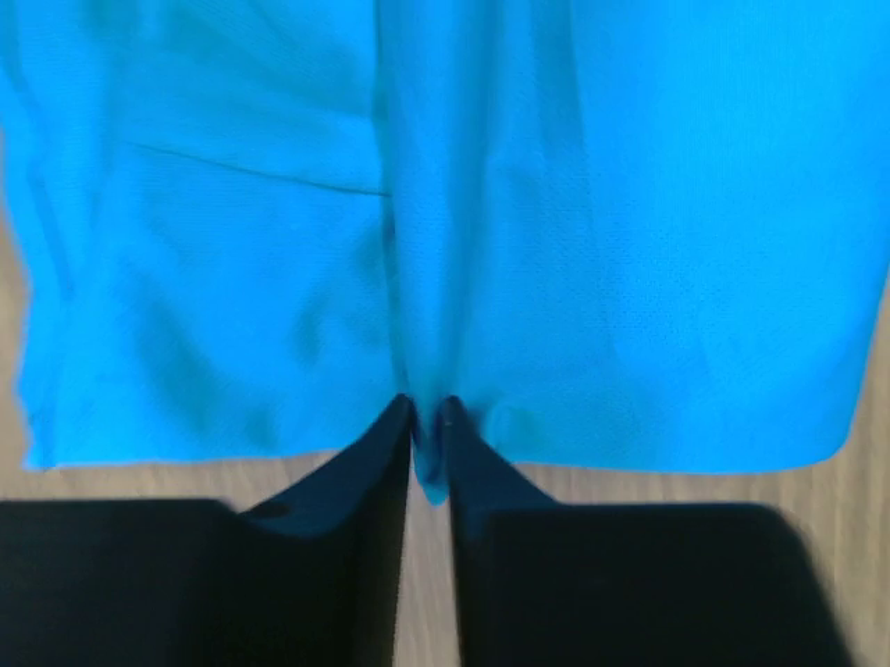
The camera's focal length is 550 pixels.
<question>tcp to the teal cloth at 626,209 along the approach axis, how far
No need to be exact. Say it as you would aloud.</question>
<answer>five centimetres</answer>
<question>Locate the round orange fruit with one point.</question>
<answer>no round orange fruit in view</answer>
